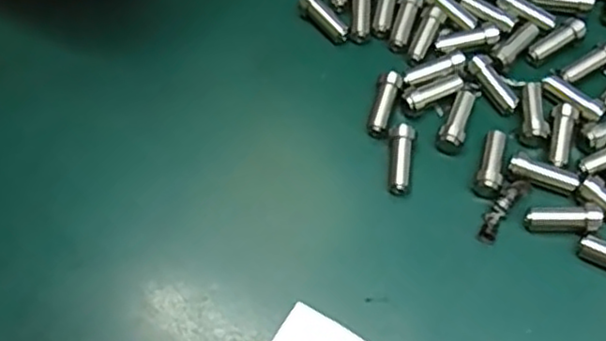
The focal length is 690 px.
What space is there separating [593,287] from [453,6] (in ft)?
0.436

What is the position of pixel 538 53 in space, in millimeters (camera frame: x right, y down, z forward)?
(101, -50, 294)

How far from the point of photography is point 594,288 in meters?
0.251

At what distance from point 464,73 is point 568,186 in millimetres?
63

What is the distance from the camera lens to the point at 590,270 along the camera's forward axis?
0.833 ft

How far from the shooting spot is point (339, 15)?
0.312m

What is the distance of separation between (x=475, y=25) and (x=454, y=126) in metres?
0.053

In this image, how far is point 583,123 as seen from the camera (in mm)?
274

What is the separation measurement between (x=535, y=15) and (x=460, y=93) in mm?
54

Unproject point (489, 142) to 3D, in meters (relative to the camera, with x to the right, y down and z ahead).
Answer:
(0.074, -0.011, 0.273)

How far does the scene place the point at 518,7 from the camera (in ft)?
0.983

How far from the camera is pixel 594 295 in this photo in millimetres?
250

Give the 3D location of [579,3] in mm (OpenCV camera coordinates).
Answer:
(122, -74, 301)

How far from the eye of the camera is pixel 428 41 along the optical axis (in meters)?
0.299

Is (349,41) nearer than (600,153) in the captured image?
No

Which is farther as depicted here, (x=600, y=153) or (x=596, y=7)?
(x=596, y=7)

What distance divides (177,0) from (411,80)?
0.128 meters

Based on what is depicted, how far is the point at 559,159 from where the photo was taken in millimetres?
269

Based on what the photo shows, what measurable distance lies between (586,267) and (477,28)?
110mm

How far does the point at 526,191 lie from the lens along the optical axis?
0.266m
